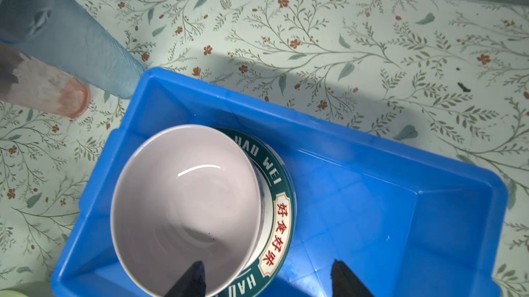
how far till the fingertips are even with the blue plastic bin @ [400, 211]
0.129 meters
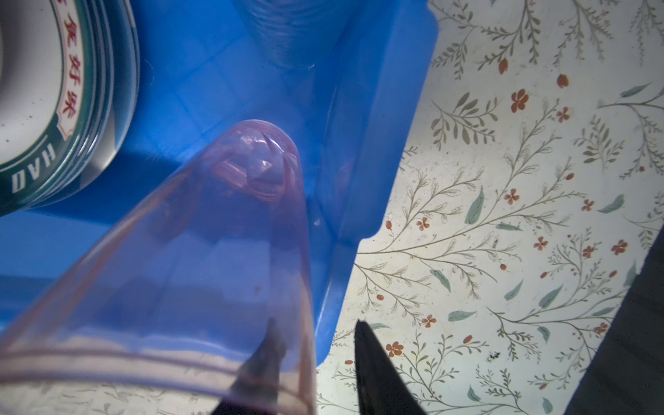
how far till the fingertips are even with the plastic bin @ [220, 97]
0.123 meters
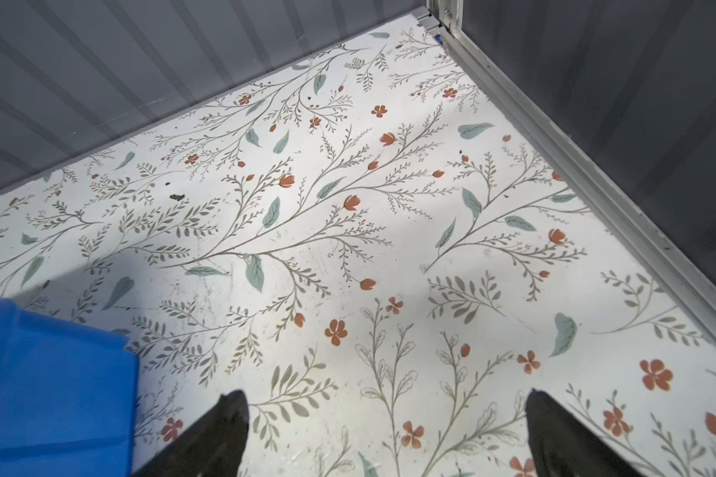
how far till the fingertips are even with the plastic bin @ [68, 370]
0.058 meters
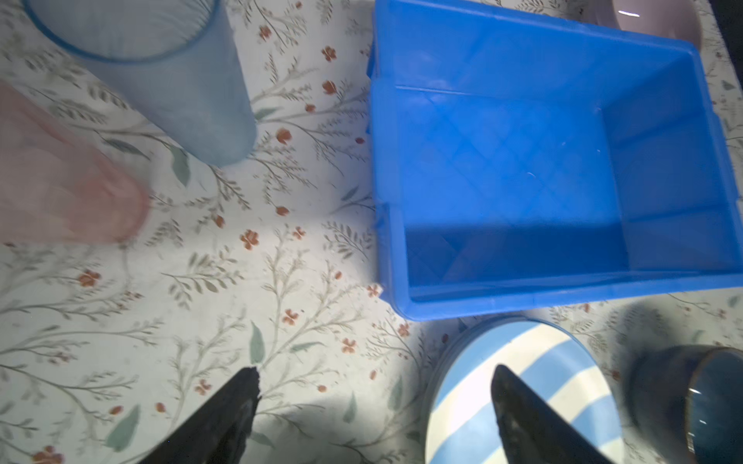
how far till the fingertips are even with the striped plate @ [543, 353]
0.116 meters
